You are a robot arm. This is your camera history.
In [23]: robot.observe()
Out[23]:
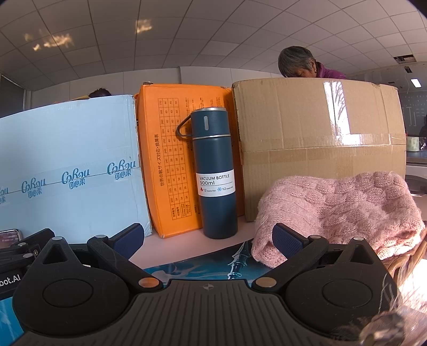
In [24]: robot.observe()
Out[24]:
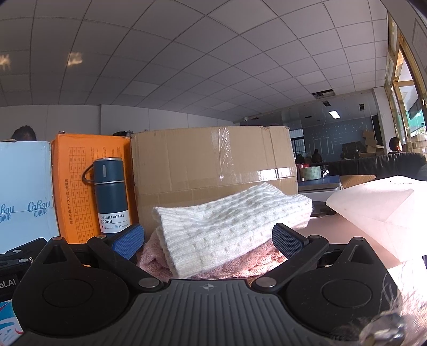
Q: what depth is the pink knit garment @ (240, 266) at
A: 22.1 centimetres
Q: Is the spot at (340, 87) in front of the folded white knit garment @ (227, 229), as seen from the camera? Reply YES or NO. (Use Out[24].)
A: NO
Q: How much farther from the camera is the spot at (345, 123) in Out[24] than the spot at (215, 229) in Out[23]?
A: 497.7 centimetres
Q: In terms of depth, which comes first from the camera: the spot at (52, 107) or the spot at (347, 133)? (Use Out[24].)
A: the spot at (52, 107)
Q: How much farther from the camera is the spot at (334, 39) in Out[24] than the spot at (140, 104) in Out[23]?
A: 149.4 centimetres
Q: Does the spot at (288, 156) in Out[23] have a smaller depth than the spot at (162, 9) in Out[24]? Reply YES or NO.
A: YES
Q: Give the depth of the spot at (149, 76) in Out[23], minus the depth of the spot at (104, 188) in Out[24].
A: 315.3 centimetres
